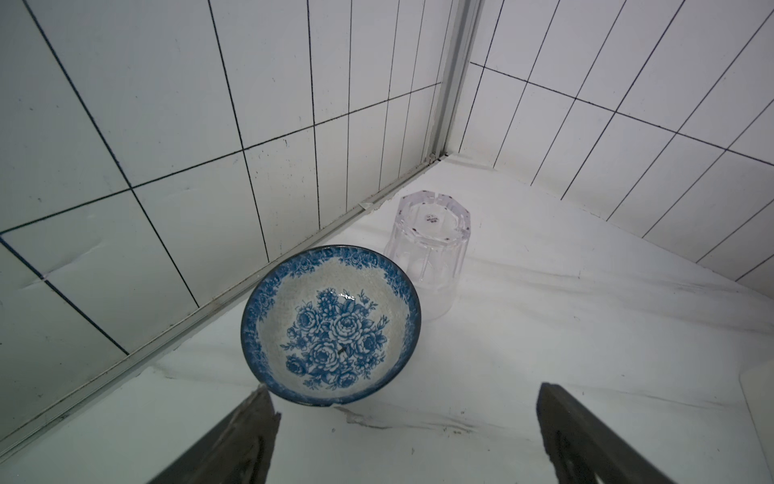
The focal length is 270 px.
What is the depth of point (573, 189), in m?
0.47
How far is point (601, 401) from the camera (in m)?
0.23
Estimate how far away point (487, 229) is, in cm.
36.7
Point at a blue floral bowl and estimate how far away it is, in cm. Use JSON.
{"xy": [331, 327], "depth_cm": 23.2}
